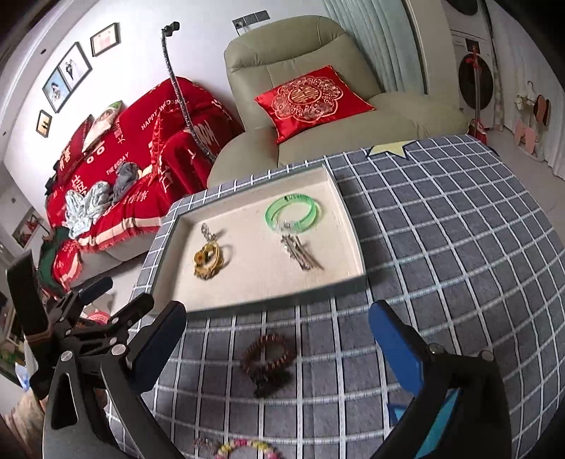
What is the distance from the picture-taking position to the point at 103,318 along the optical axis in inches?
25.90

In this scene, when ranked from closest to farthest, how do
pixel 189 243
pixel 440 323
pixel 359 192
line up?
pixel 440 323
pixel 359 192
pixel 189 243

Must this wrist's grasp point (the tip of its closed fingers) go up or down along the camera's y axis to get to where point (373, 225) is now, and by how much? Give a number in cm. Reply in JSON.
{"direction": "up", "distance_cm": 5.6}

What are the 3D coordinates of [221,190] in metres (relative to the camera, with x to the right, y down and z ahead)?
(-0.122, -0.112, 0.461)

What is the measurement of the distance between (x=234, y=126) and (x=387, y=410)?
162.1 centimetres

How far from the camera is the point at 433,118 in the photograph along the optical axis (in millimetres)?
499

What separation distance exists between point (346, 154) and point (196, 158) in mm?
650

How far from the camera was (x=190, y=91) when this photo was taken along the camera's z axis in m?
1.136

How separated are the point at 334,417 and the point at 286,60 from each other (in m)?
1.328

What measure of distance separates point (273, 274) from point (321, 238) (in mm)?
77

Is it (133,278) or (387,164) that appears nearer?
(387,164)

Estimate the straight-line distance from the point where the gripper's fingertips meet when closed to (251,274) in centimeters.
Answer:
15.3

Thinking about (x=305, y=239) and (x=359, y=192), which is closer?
(x=305, y=239)

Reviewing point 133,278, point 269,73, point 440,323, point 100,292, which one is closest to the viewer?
point 440,323

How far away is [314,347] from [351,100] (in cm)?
88.5

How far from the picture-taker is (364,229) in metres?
0.263

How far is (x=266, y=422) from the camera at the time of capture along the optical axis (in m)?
0.156

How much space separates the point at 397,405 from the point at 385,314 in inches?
4.99

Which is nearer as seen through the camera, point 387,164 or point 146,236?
point 387,164

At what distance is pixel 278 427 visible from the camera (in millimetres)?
150

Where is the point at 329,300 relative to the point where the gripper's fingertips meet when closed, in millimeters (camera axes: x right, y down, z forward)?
(56, 27, 93)

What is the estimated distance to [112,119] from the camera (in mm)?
1123

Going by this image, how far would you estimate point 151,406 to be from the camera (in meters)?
0.193

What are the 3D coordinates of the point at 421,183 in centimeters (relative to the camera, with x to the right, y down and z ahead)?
(22.4, -8.9, 27.3)

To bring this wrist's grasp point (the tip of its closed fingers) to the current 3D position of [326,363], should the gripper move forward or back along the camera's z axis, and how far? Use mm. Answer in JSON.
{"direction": "forward", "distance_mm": 50}

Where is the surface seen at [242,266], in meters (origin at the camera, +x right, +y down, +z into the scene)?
(-0.047, 0.034, 0.293)

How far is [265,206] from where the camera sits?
0.361m
